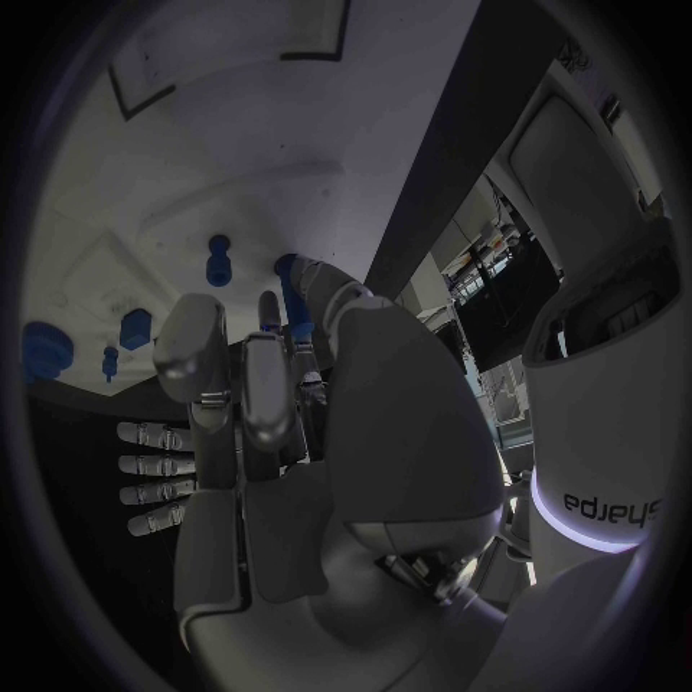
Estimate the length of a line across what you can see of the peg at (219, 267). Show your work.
Actual size ~ 2.4 cm
Edge pixels: (219, 234), (219, 287)
Apparent size = 287 - 234 = 53 px
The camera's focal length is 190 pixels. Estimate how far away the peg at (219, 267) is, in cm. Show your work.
Distance from the camera = focal length * actual size / apparent size = 190 * 2.4 / 53 = 8.6 cm
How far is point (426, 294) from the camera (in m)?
1.279
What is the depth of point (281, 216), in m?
0.095
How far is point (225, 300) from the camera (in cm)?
13.5
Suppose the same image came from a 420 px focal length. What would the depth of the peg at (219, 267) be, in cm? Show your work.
Distance from the camera = focal length * actual size / apparent size = 420 * 2.4 / 53 = 19.0 cm
